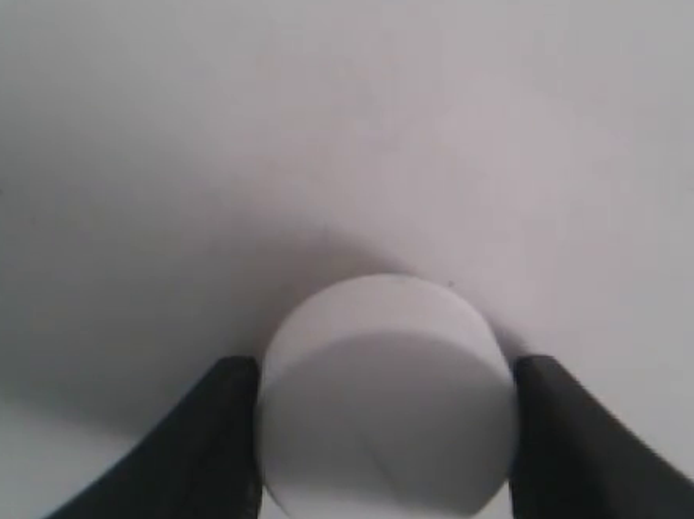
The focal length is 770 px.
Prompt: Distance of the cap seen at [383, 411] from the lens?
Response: That's 10.2 centimetres.

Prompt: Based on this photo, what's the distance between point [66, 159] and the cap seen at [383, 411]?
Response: It's about 6.3 centimetres.

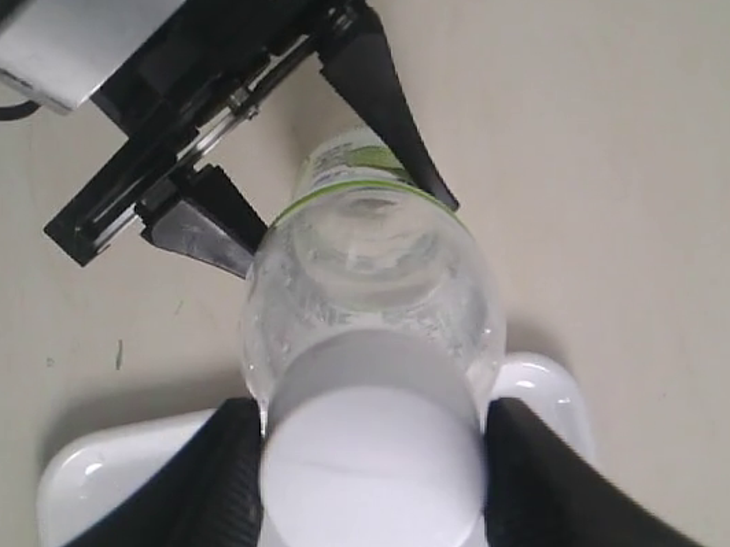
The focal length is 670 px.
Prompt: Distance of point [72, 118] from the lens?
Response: That's 34.0 centimetres.

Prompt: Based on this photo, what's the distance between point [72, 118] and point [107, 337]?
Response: It's about 11.2 centimetres.

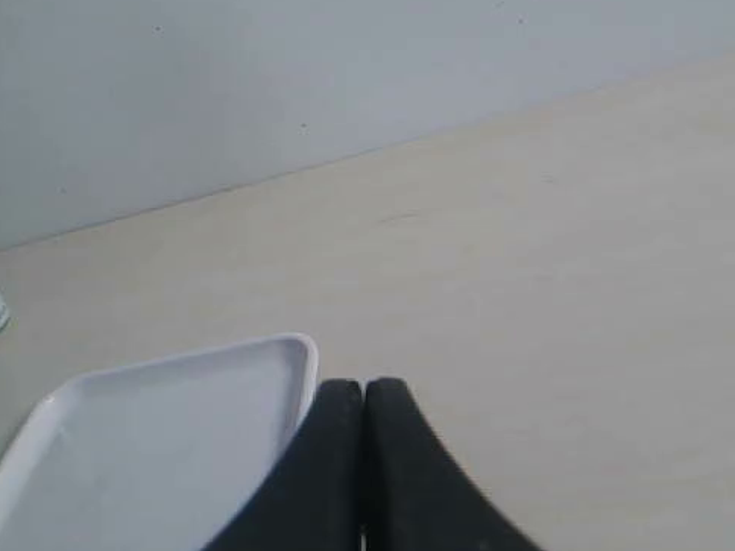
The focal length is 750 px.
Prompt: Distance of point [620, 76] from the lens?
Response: That's 66.6 centimetres.

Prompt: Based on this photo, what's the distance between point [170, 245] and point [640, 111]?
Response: It's about 41.4 centimetres.

